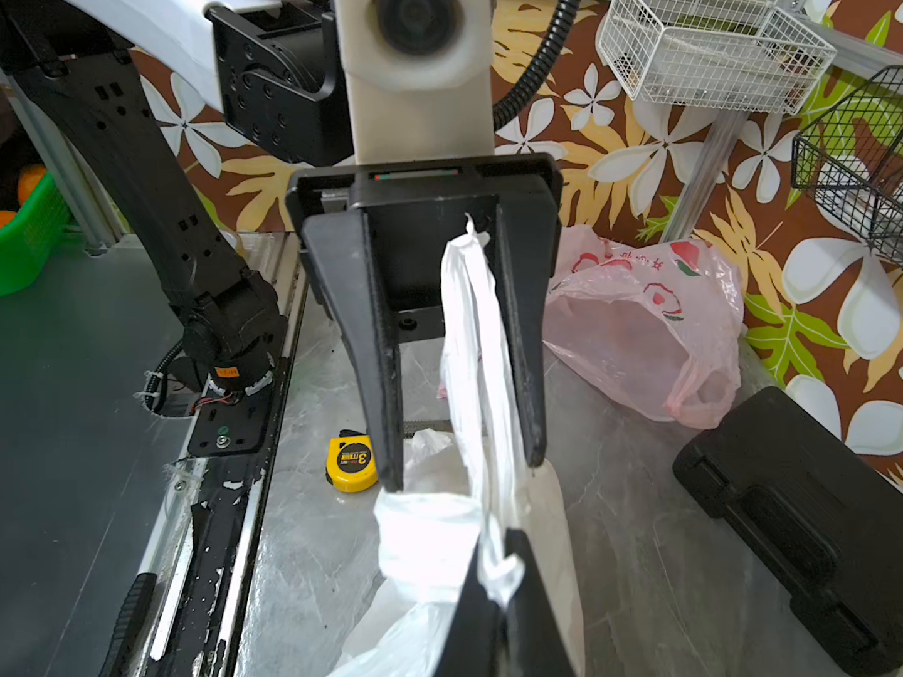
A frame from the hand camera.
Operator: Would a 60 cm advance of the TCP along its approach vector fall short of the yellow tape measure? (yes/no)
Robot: No.
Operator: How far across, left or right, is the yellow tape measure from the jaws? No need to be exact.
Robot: Left by 16 cm.
